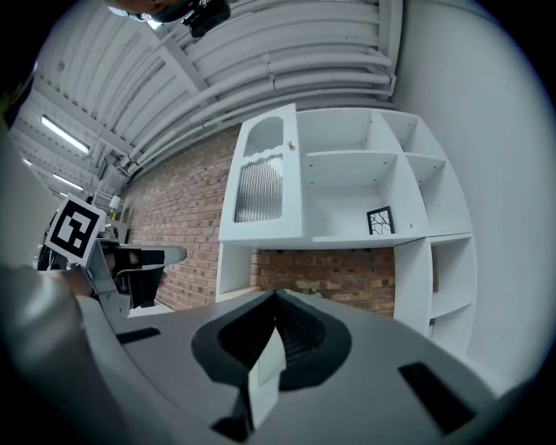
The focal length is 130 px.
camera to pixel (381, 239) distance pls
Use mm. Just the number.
307

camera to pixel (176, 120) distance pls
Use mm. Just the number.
999

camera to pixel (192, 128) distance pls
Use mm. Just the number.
1134

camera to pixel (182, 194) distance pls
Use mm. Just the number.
1057

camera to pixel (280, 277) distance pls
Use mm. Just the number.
646

